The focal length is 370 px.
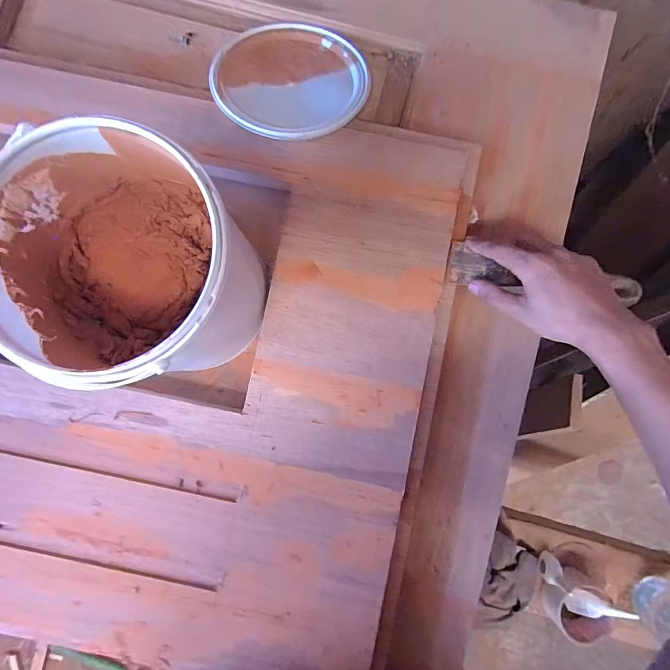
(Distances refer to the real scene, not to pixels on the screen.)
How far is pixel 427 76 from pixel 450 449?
17.52 inches

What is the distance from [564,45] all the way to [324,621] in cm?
70.3

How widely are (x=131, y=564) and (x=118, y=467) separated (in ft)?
0.329

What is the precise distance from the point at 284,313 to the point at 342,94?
0.265 metres

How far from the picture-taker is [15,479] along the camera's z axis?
1.271 ft

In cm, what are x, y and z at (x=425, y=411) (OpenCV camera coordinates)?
(9.6, 8.1, 39.4)

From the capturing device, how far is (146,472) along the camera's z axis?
38.6cm

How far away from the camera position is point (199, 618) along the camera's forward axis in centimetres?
37.4

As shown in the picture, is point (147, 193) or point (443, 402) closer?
point (147, 193)

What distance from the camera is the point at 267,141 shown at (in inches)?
16.10

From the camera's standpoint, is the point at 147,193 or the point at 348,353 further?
the point at 348,353

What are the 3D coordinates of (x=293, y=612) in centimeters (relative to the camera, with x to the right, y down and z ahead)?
(-4.2, 28.2, 37.7)

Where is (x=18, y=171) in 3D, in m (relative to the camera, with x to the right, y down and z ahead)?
(-0.230, -0.119, 0.268)

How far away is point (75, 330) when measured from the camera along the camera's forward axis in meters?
0.316

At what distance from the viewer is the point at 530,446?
0.817 meters

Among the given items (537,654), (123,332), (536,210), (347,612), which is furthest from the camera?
(537,654)

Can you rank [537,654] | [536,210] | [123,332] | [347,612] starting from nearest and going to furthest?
[123,332]
[347,612]
[536,210]
[537,654]

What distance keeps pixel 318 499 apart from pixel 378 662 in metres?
0.171

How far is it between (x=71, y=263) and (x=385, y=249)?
30.0 centimetres

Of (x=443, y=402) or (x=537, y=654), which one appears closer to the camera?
(x=443, y=402)

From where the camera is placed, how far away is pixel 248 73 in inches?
16.93

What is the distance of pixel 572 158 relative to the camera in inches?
16.67

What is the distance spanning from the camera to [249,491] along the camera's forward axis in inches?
15.22
